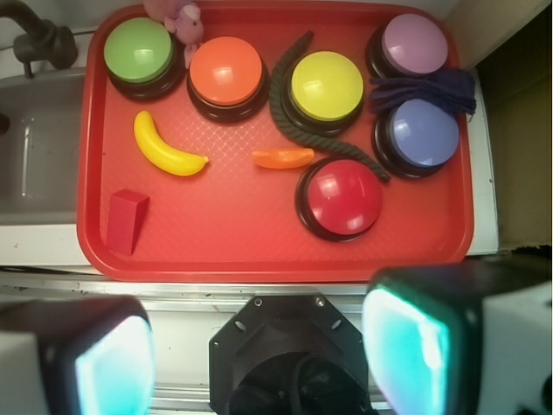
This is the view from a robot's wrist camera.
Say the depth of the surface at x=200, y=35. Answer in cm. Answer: Estimated at 28.9 cm.
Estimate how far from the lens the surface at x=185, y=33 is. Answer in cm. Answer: 27.9 cm or so.
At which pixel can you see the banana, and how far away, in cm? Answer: x=168, y=155, 27.5 cm
